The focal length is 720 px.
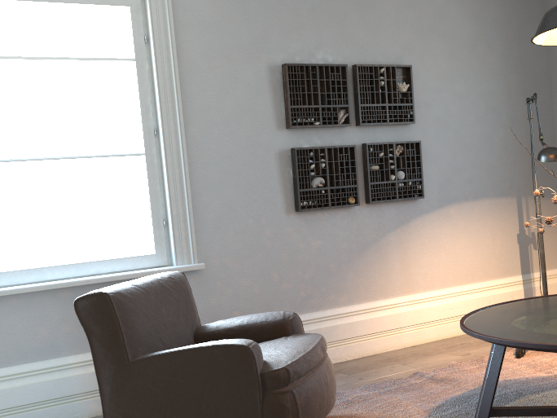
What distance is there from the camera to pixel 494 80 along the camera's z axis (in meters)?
5.53

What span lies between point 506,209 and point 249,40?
2399mm

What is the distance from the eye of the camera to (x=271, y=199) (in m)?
4.67

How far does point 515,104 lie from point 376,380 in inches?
104

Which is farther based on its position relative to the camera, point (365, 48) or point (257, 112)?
point (365, 48)

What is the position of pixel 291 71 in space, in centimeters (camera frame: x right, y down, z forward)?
(8, -89, 472)

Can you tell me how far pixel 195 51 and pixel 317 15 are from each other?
0.92 meters

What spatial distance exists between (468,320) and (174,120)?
7.16 ft

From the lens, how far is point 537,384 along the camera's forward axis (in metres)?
3.62

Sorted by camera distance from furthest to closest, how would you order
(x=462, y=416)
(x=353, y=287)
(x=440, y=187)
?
(x=440, y=187), (x=353, y=287), (x=462, y=416)

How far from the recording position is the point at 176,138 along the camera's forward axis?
439cm

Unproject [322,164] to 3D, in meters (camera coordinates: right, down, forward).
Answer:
(0.29, -0.30, 4.77)

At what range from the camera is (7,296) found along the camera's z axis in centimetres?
397

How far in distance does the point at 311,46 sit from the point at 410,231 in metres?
1.47

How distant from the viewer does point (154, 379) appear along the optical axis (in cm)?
294

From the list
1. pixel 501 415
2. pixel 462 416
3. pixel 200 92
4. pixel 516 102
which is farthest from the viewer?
pixel 516 102

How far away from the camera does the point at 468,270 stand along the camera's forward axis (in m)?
5.35

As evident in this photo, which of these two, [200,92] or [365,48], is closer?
[200,92]

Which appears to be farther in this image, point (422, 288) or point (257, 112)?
point (422, 288)

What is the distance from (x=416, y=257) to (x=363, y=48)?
1.52 metres

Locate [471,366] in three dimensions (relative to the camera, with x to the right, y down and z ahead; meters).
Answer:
(1.13, 0.92, 4.15)

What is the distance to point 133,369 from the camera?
2963 millimetres

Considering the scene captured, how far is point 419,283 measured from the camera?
5145mm
